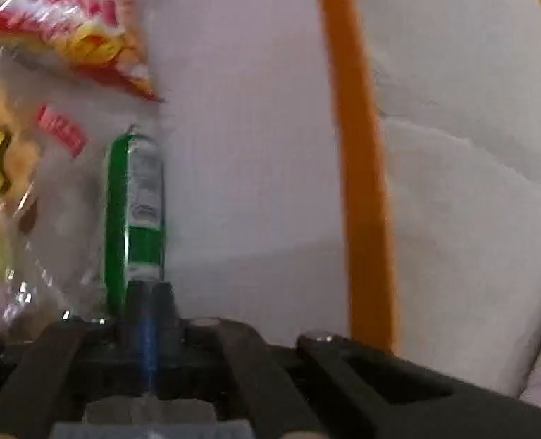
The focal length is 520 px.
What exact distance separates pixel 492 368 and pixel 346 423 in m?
0.358

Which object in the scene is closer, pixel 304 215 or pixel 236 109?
pixel 304 215

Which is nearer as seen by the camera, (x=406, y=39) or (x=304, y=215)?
(x=304, y=215)

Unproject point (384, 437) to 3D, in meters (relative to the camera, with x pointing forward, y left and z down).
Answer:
(0.063, -0.016, 0.028)

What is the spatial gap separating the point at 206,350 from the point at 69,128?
0.107 meters

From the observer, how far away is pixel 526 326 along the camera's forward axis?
1.350 feet

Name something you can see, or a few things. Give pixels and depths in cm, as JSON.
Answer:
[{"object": "green packet", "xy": [135, 210], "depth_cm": 18.0}]

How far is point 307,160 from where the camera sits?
0.141 metres

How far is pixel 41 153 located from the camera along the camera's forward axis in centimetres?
15.6

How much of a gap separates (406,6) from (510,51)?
0.687 feet

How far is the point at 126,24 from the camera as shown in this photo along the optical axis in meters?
0.180

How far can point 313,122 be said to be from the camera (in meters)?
0.141

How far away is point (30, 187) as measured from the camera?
143 mm

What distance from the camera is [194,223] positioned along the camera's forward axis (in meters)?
0.179

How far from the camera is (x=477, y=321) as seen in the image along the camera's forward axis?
0.385m

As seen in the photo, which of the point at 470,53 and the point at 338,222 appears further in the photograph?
the point at 470,53

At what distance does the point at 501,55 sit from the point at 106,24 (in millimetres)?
531

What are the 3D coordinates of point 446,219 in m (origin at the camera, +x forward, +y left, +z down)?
(0.404, -0.141, 0.003)
